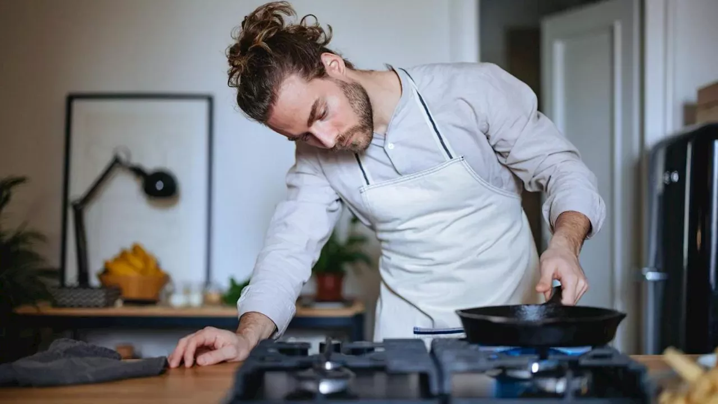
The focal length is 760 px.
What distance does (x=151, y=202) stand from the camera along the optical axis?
11.0 feet

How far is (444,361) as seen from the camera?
883mm

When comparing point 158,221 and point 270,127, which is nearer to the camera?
point 270,127

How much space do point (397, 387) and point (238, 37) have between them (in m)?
0.92

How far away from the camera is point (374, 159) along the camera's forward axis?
1.67 m

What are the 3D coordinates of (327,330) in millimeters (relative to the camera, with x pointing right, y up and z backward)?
(-139, -576, -3385)

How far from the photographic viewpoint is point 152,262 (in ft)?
10.5

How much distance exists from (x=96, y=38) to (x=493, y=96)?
239cm

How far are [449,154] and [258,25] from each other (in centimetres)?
49

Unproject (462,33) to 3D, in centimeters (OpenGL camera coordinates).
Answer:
(45, 73, -327)

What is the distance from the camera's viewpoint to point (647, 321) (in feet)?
10.1

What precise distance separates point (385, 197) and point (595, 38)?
7.63 feet

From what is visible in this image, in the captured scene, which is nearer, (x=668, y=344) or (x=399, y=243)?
(x=399, y=243)

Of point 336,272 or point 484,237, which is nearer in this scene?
point 484,237

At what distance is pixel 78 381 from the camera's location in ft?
3.58

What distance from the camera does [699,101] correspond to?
9.50 feet

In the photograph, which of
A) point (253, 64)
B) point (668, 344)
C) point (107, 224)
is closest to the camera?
point (253, 64)

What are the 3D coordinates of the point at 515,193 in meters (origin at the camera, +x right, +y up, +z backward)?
(0.36, 0.02, -1.75)

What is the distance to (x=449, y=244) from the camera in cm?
166

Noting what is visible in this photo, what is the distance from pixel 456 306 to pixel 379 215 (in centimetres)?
26

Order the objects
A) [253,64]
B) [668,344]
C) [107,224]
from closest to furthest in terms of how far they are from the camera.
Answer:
[253,64], [668,344], [107,224]

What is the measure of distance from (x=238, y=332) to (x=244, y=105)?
45cm

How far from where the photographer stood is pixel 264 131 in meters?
3.36
